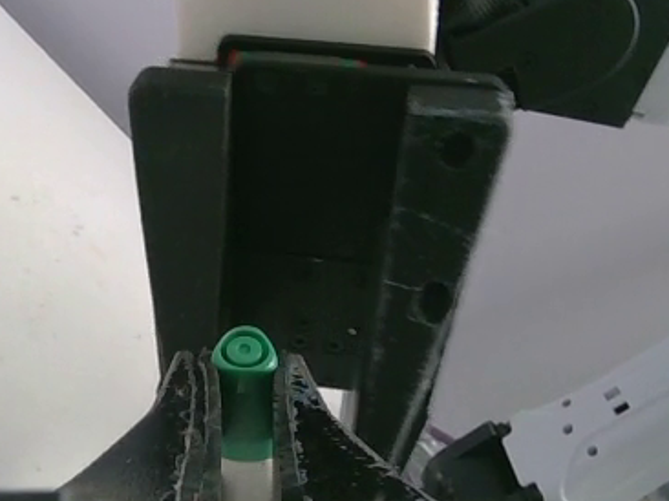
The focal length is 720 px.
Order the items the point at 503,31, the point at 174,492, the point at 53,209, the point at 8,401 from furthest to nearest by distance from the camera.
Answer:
1. the point at 53,209
2. the point at 8,401
3. the point at 503,31
4. the point at 174,492

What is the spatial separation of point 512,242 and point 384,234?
0.54 metres

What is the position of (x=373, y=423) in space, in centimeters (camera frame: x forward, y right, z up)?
(15.7, 0.8, -3.8)

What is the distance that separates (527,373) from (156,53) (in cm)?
47.0

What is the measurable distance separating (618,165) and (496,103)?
1.799ft

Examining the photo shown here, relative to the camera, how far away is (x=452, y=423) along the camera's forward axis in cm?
75.4

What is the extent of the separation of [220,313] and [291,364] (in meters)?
0.03

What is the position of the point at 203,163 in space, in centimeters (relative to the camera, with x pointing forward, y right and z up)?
(14.9, -2.7, 1.8)

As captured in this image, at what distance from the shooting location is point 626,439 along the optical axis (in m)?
0.37

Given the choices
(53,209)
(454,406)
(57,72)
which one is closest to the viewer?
(53,209)

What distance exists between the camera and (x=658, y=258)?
2.218 feet

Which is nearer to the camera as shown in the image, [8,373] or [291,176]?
[291,176]

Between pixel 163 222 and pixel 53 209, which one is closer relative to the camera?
pixel 163 222

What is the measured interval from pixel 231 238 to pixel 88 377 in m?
0.27

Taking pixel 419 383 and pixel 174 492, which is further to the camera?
pixel 419 383

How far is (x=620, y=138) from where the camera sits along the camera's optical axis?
0.64 metres

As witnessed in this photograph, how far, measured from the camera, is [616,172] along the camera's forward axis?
65.4cm

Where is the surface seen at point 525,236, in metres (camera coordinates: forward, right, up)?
(0.681, 0.173, 0.012)

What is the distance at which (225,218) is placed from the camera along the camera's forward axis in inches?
6.03

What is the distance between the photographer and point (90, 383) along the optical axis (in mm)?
388

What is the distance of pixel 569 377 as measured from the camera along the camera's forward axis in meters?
0.72

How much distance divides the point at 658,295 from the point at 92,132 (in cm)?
52.6

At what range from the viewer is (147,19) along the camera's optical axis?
63.9 cm
